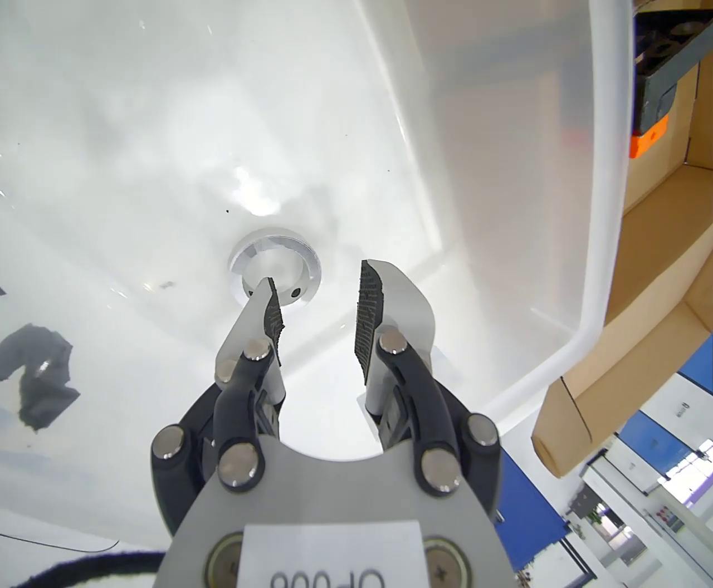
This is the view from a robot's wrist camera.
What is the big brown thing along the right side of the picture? A cardboard box
If you measured from the camera, would the point at (110,322) or the white plastic bin seen at (598,235) be closer? white plastic bin seen at (598,235)
What's the distance to the point at (122,257) from the camera position? Answer in centimeters. Number only. 13.1
The point at (259,411) closer than the point at (130,396)? yes
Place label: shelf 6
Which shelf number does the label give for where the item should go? The label says it should go on shelf 6.
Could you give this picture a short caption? A two-fingered gripper hovers over a silvery ring inside a white plastic tub.
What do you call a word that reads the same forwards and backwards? A word that reads the same both ways is called a palindrome.
Depth of the point at (194,138) from the viewer? Answer in centimeters. Number only. 11.7
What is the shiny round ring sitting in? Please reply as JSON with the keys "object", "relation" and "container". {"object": "ring", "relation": "in", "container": "white plastic tub"}
